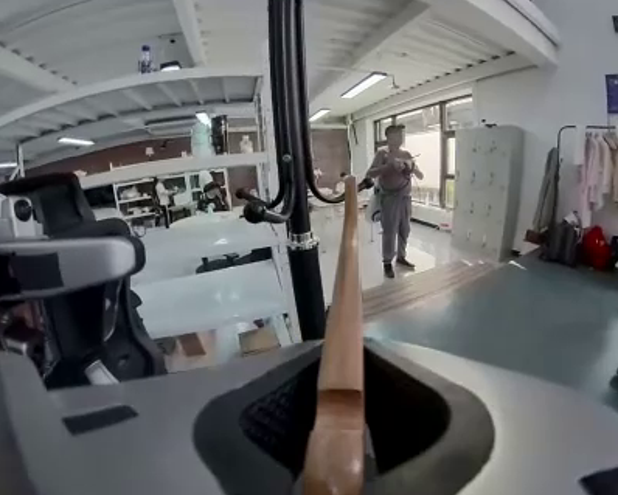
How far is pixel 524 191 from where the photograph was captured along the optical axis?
7.564ft

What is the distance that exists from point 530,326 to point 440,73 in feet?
13.52

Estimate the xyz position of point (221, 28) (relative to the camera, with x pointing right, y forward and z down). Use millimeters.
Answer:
(-1013, 1828, -2228)

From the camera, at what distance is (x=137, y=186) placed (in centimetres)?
536.1

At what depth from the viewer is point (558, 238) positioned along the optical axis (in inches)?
67.33

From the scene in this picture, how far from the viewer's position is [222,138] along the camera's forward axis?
1076 mm

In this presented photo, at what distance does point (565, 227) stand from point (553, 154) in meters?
0.88

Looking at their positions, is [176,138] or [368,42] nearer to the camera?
[368,42]

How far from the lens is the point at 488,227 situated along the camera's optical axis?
8.714 ft

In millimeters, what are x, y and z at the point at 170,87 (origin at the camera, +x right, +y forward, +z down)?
(-774, 1024, -823)

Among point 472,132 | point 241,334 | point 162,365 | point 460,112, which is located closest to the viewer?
point 162,365

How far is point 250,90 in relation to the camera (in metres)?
1.30

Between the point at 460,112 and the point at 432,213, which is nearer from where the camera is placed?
the point at 460,112

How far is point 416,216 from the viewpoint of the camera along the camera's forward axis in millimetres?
4643

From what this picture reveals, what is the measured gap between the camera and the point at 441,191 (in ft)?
13.04

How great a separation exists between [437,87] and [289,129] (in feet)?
15.44

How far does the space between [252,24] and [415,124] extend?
3904 mm

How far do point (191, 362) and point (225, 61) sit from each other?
343.9cm

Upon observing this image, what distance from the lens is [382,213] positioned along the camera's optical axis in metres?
2.54

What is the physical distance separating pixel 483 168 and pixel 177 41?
4108mm

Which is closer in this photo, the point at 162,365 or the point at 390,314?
the point at 162,365

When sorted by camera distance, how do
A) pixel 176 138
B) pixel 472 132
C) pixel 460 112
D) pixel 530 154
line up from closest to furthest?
pixel 530 154 → pixel 472 132 → pixel 460 112 → pixel 176 138

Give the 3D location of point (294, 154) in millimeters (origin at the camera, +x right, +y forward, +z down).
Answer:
(-23, 309, -127)
